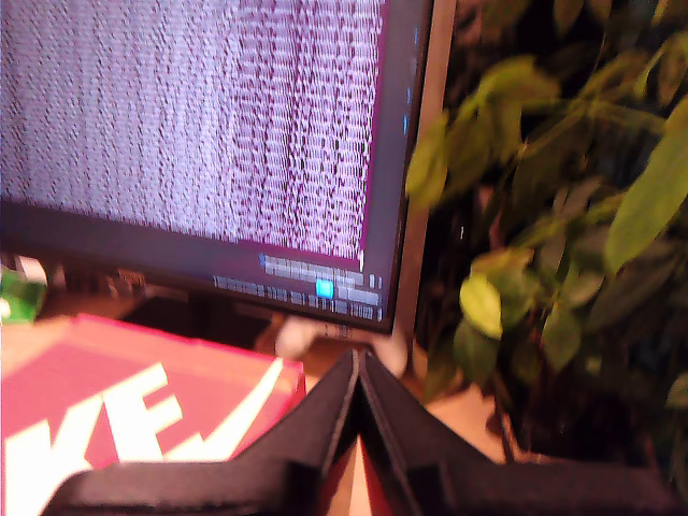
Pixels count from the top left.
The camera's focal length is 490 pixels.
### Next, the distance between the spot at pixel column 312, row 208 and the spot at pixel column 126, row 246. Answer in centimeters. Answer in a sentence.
I get 21.2 centimeters.

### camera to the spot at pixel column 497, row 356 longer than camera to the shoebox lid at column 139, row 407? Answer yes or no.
Yes.

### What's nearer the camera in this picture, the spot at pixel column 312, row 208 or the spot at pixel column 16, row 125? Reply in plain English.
The spot at pixel column 312, row 208, by the look of it.

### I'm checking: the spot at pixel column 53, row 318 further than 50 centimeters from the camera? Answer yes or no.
Yes.

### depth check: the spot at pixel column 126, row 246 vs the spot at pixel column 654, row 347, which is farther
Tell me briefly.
The spot at pixel column 126, row 246.

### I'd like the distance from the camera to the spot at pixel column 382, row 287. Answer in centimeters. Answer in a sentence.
It's roughly 43.8 centimeters from the lens.

